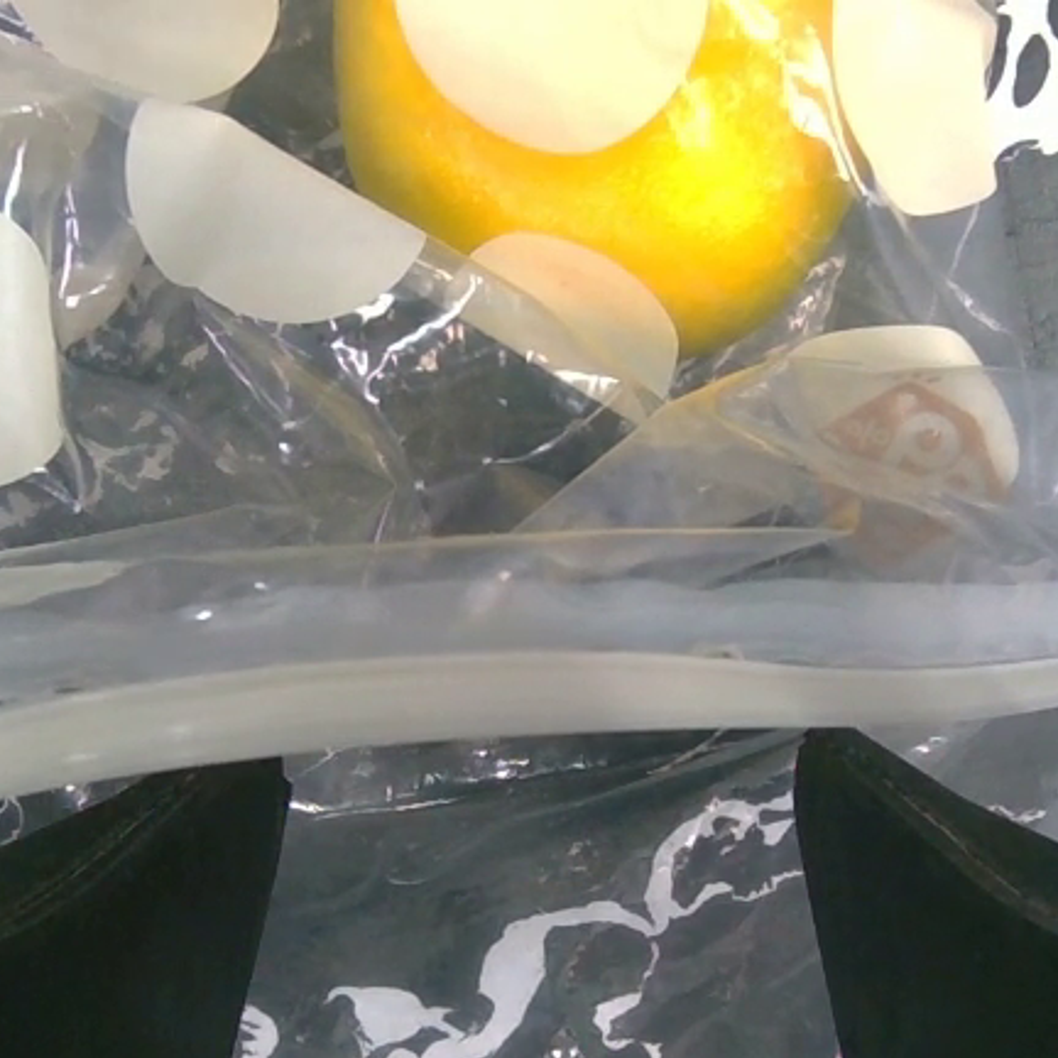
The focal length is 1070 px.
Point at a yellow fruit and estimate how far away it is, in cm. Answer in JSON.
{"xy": [711, 202], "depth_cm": 13.4}
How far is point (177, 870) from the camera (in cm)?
10.6
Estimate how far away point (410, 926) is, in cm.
20.2
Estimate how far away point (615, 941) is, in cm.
19.8
